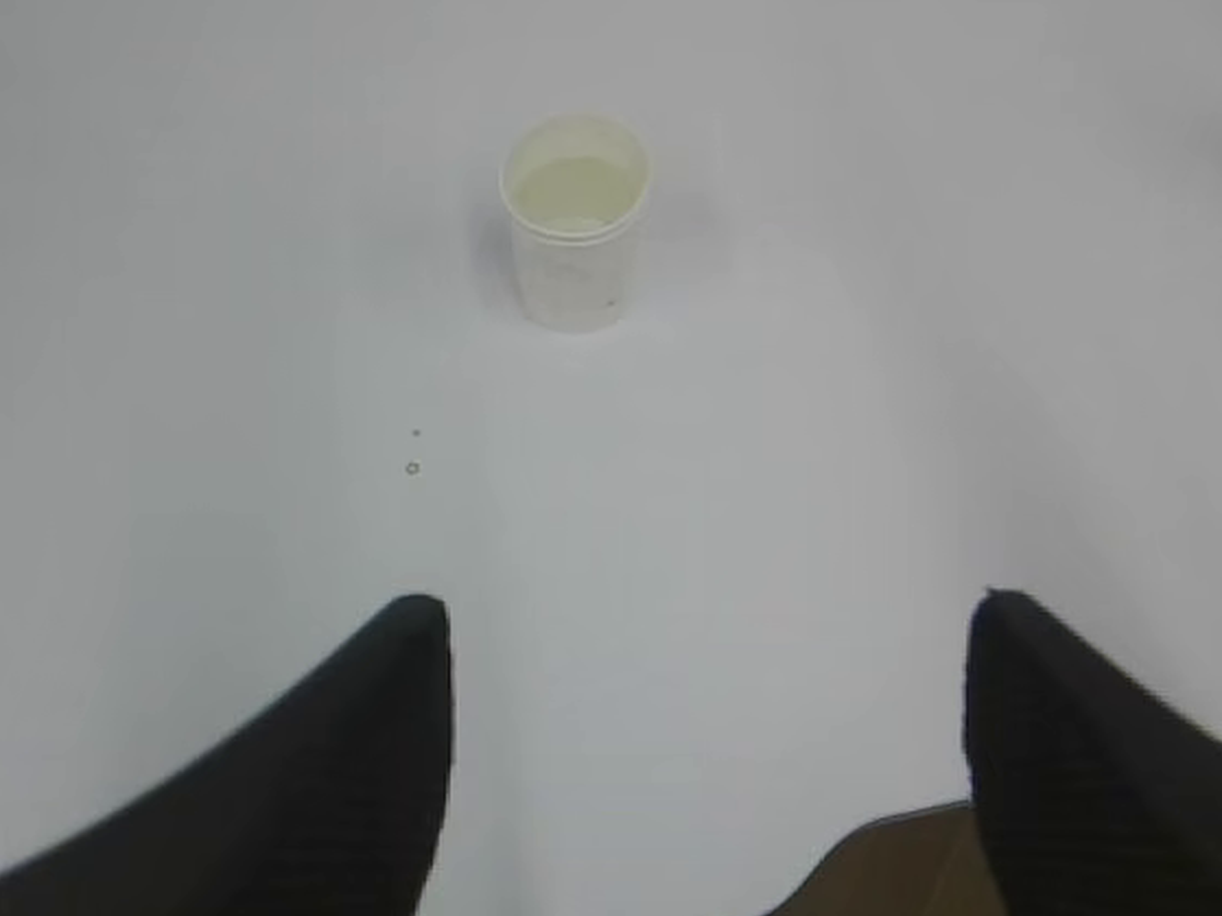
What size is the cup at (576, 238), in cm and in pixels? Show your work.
Real span ≈ 10.1 cm
Opposite edges: (576, 116), (576, 331)
Span in the image = 331 - 116 = 215 px
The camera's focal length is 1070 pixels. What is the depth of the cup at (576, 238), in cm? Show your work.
Depth = focal length * real span / span in the image = 1070 * 10.1 / 215 = 50.3 cm
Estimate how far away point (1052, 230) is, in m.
0.603
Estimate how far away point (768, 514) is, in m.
0.489
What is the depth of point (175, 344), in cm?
51.0
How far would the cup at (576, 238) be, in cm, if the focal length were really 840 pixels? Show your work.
Depth = focal length * real span / span in the image = 840 * 10.1 / 215 = 39.5 cm
